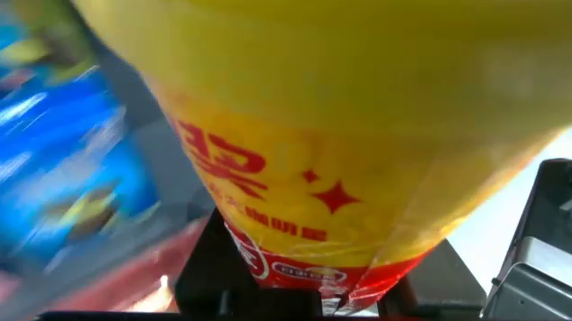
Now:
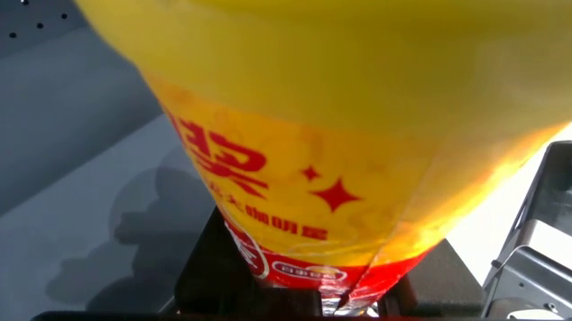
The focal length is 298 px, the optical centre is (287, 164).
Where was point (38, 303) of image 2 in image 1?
[174, 164]
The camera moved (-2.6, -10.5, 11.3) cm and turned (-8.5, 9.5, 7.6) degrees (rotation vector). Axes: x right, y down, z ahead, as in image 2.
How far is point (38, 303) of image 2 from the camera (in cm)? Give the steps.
Same point in image 1: (174, 164)
Lens distortion: small
Corrected for the turn = (174, 164) rotated by (8.5, -9.5, -7.6) degrees = (110, 138)
Parallax in y = 138 - 303 = -165 px
Pixels from centre = 138 - 164 = -26 px
Depth = (focal length * move down - pixels from centre * move ahead) / parallax = (298 * (-10.5) - (-26) * 11.3) / (-165) = (-3129 - (-293.8)) / (-165) = -2835.2 / (-165) = 17.2 cm
